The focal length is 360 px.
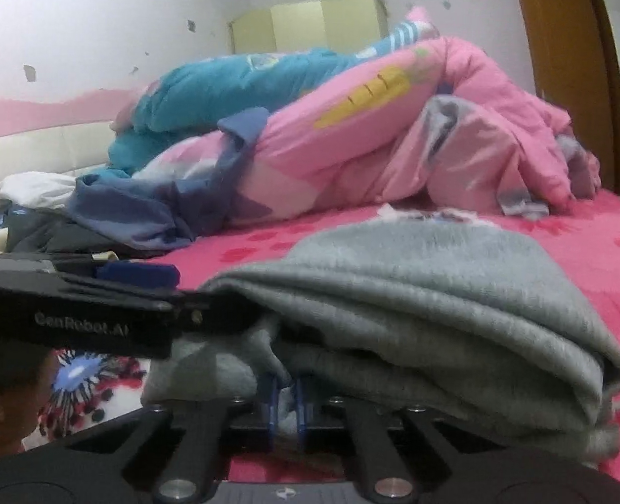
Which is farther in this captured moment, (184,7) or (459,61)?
(184,7)

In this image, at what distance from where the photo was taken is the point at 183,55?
6.305 ft

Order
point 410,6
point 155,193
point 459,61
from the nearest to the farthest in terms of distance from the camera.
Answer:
1. point 155,193
2. point 459,61
3. point 410,6

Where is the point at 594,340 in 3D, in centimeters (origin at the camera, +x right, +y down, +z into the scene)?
(9.8, 2.6, 9.5)

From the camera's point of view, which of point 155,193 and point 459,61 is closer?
point 155,193

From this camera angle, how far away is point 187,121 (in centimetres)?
83.3

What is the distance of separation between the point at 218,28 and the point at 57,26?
1.37 m

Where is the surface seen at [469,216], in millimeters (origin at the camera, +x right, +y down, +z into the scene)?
(282, -68, 608)

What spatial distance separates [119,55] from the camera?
147.4cm

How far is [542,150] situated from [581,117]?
6.617 ft

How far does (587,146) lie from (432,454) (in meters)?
2.78

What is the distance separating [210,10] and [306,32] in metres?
0.71

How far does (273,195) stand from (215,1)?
7.953ft

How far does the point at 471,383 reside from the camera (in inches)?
4.22

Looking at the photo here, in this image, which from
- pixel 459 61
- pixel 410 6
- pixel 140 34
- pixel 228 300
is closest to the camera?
pixel 228 300

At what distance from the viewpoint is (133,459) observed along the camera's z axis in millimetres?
55

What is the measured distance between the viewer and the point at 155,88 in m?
0.81

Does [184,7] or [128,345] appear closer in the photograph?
[128,345]

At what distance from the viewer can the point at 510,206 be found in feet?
1.96

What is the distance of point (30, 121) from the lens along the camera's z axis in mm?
1047

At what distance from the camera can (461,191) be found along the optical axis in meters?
0.64

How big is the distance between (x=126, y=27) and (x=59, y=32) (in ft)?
1.45

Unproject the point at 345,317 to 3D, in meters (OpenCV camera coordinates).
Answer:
(0.012, 0.022, 0.125)
